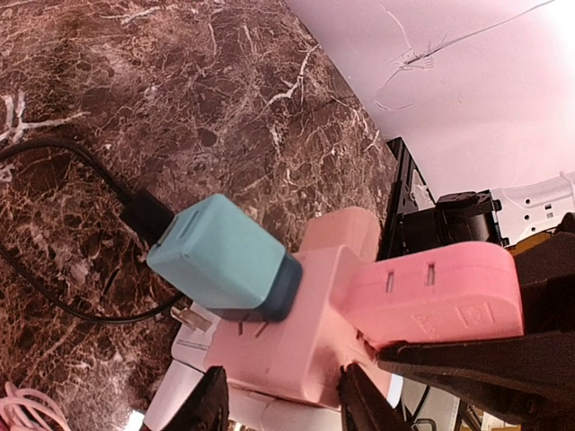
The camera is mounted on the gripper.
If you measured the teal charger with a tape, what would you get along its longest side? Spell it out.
two inches
